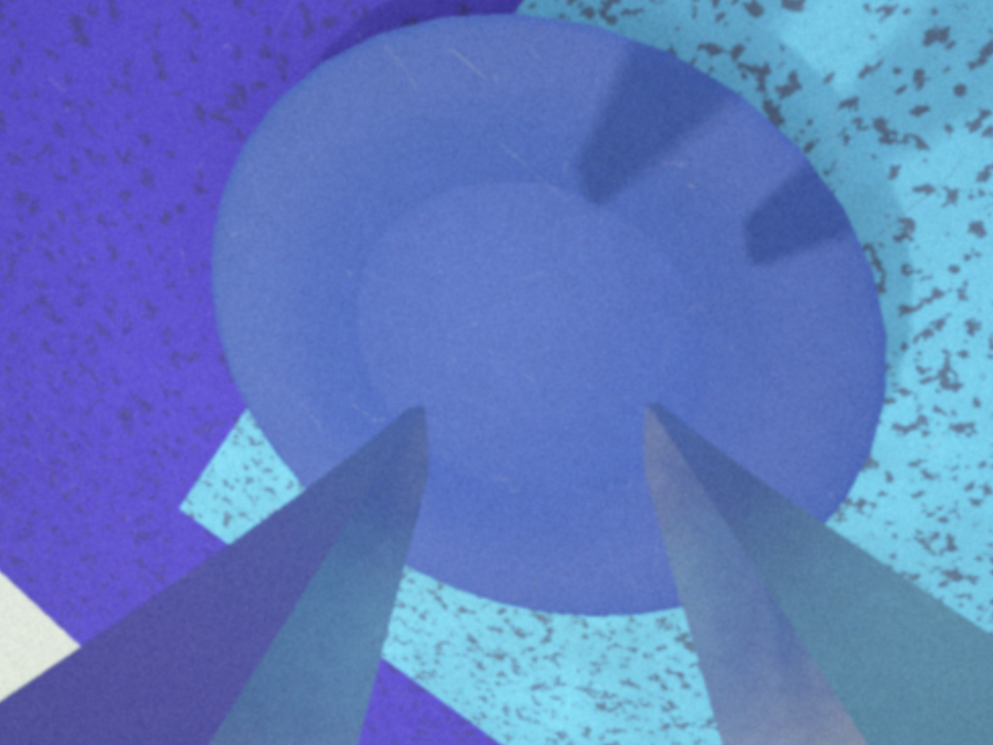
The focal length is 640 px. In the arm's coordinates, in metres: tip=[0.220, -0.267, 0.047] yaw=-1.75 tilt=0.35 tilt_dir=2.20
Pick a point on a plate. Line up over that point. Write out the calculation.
Plate: pixel (544, 296)
Where the gripper would land: (586, 303)
Gap right in the image ≈ -0.014 m
Gap up in the image ≈ 0.000 m
Image right, in the arm's axes = (cos(yaw), sin(yaw)) = (cos(-1.75), sin(-1.75)) = (-0.178, -0.984)
Image up, in the arm's axes = (-sin(yaw), cos(yaw)) = (0.984, -0.178)
Move = gap right × image right + gap up × image up = -0.014 × (-0.178, -0.984) + 0.000 × (0.984, -0.178) = (0.002, 0.014) m
New position = tip + move = (0.220, -0.267) + (0.002, 0.014) = (0.222, -0.253) m
Length of the move = √(0.002² + 0.014²) = 0.014 m
Lined up before moving (within 0.02 m)? 0.014 < 0.02, so yes
